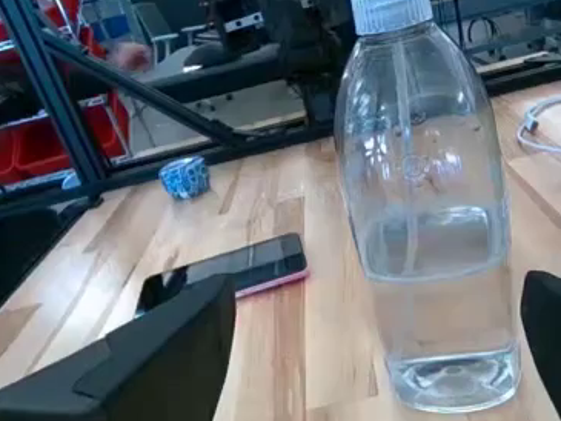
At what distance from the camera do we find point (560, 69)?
0.706 metres

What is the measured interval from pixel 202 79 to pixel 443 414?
2.347ft

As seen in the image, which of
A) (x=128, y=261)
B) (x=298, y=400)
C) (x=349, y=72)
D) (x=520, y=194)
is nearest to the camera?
(x=349, y=72)

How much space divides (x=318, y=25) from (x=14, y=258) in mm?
471

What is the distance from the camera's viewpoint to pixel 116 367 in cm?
6.7

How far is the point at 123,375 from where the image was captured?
0.210ft

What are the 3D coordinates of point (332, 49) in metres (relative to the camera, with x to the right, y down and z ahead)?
(0.072, -0.216, 0.666)

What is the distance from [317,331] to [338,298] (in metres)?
0.037

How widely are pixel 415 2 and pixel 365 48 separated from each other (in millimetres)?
27

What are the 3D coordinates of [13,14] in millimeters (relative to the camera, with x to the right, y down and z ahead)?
(-340, -252, 681)

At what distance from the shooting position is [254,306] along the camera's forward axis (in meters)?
0.410

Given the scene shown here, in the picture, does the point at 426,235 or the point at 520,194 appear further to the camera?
the point at 520,194

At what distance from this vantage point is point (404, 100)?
19.6 centimetres

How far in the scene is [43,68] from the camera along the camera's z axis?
0.714 m

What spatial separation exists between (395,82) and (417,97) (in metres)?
0.011

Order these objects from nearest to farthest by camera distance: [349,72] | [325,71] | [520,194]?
1. [349,72]
2. [520,194]
3. [325,71]

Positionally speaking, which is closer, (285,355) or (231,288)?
(231,288)

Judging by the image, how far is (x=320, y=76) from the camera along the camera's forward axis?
0.692 m

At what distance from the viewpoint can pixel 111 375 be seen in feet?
0.211

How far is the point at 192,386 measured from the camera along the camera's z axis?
8.3cm

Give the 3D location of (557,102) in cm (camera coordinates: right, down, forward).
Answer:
(35.6, -14.0, 60.4)

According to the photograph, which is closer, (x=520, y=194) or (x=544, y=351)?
(x=544, y=351)
